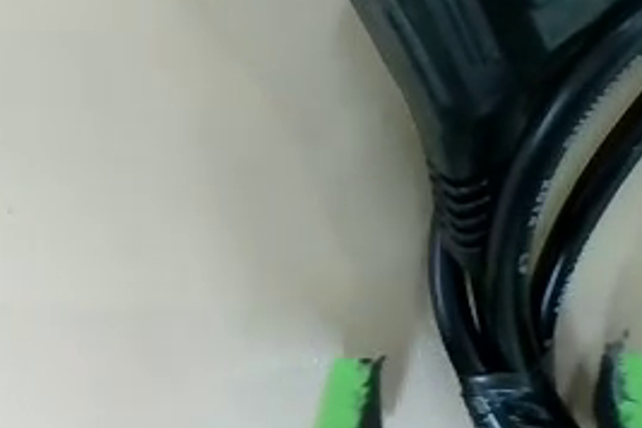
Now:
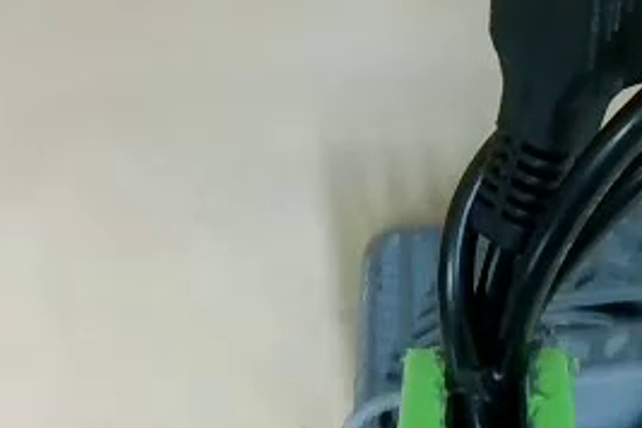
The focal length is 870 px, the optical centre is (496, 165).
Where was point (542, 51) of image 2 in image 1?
moved
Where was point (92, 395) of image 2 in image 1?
out of view
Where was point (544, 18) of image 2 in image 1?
moved
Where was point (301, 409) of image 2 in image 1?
out of view
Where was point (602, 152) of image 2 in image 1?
moved
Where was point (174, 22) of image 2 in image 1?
out of view
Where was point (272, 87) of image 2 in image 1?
out of view
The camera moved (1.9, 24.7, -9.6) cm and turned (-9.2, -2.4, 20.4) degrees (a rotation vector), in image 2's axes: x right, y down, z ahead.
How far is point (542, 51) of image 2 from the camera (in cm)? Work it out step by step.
Match in image 1: it moved, so can't triangulate
Estimated depth ≈ 13.0 cm
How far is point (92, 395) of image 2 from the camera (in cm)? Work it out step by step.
Match in image 1: out of view, so can't triangulate
Estimated depth ≈ 41.3 cm
